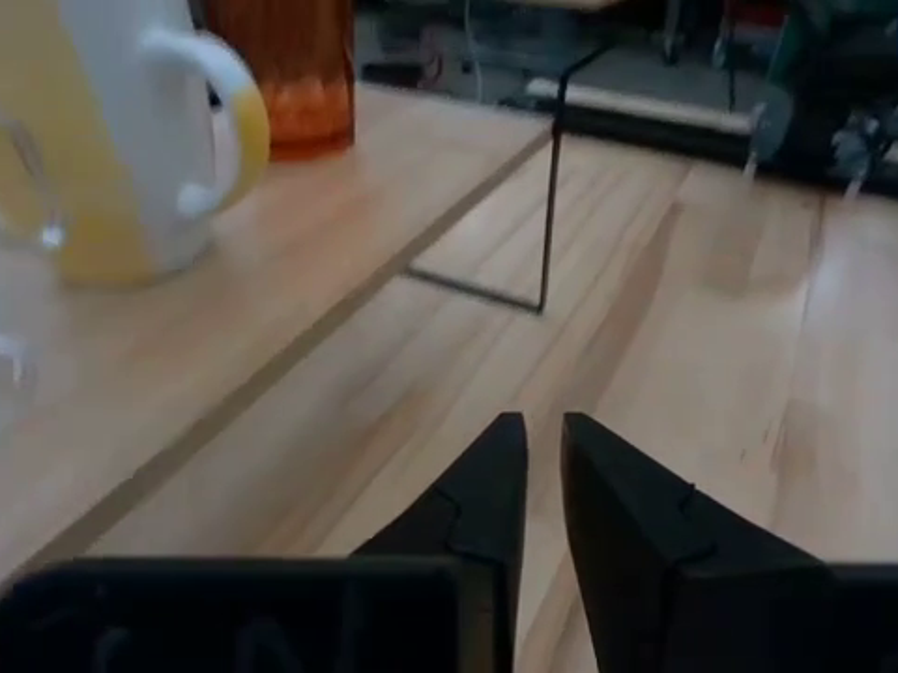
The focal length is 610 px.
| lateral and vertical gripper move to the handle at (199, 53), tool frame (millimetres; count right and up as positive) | (-100, 76) |
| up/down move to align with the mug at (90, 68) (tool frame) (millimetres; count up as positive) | 71 |
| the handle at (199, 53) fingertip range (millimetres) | 162 |
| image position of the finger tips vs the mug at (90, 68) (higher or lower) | lower |
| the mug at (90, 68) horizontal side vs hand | left |
